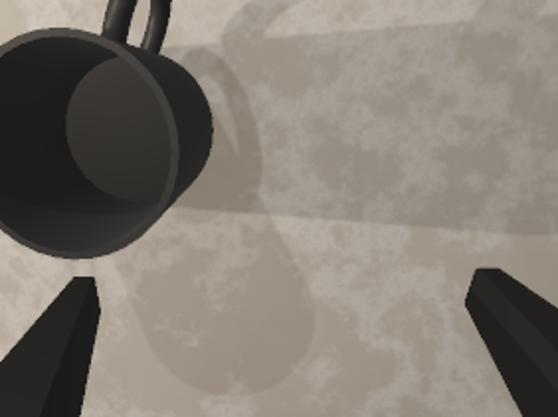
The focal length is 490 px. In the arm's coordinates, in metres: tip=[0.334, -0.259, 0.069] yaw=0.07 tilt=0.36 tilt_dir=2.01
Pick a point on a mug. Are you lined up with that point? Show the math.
Mug: at (86, 129)
Going straight down, the gripper lands at: (280, 172)
Error right in the picture ≈ -0.108 m
Error up in the picture ≈ 0.025 m
Picture right, in the arm's axes = (cos(yaw), sin(yaw)) = (cos(0.07), sin(0.07)) = (0.998, 0.070)
Picture up, in the arm's axes = (-sin(yaw), cos(yaw)) = (-0.070, 0.998)
Move = error right × picture right + error up × picture up = -0.108 × (0.998, 0.070) + 0.025 × (-0.070, 0.998) = (-0.110, 0.017) m
Target = tip + move = (0.334, -0.259) + (-0.110, 0.017) = (0.224, -0.242) m
Length of the move = √((-0.110)² + 0.017²) = 0.111 m
Lined up (within 0.02 m)? 0.111 ≥ 0.02, so no
